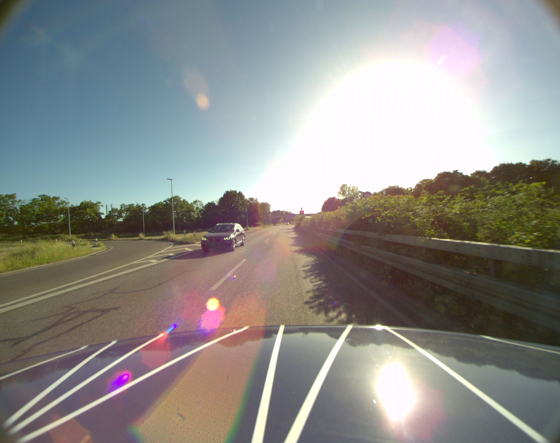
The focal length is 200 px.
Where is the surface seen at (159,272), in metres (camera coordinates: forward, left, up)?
(7.38, 4.41, -1.86)

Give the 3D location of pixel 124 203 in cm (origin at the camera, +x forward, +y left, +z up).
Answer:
(6630, 5062, 587)

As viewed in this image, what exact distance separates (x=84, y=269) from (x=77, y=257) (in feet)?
23.9

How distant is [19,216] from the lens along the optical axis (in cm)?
4705

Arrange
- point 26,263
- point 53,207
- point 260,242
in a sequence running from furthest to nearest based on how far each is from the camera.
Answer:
point 53,207 > point 260,242 > point 26,263

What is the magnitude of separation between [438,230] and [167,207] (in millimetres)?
75736

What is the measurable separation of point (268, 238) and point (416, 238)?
18309 millimetres

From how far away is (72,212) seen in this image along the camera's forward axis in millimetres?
54316

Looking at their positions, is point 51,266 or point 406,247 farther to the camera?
point 51,266

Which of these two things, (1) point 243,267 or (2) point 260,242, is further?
(2) point 260,242

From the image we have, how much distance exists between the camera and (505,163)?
72.5 metres

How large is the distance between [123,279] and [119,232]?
7037 cm

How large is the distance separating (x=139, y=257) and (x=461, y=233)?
14.2 meters

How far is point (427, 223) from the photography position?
4.85 m

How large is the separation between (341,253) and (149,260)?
9252 millimetres

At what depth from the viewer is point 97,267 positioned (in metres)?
9.08

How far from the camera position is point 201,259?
977cm

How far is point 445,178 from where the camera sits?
2121 inches

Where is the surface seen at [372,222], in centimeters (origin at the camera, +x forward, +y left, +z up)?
(638, -296, -3)

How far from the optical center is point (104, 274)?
756 cm

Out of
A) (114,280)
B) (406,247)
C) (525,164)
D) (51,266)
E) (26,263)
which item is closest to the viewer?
(406,247)

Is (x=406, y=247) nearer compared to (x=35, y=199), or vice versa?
(x=406, y=247)

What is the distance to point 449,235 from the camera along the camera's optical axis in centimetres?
432
